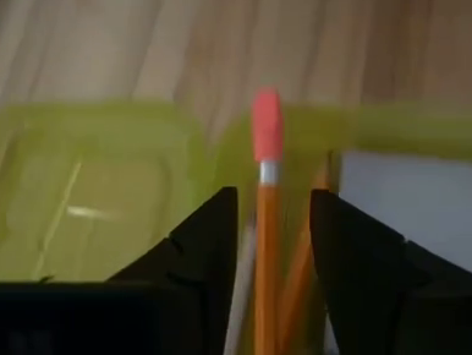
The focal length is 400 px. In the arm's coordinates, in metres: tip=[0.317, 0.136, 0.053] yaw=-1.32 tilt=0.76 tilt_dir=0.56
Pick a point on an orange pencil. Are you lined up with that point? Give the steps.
Orange pencil: at (298, 274)
Where the gripper would land, going straight down: (311, 238)
Offset right in the image: about -0.005 m
Offset up in the image: about -0.014 m
Image right, in the arm's axes = (cos(yaw), sin(yaw)) = (cos(-1.32), sin(-1.32)) = (0.248, -0.969)
Image up, in the arm's axes = (-sin(yaw), cos(yaw)) = (0.969, 0.248)
Move = offset right * image right + offset up * image up = -0.005 * (0.248, -0.969) + (-0.014) * (0.969, 0.248) = (-0.015, 0.001) m
Target = tip + move = (0.317, 0.136) + (-0.015, 0.001) = (0.302, 0.137) m
Length of the move = sqrt((-0.015)^2 + 0.001^2) = 0.015 m
Lined up (within 0.02 m)? 0.015 < 0.02, so yes
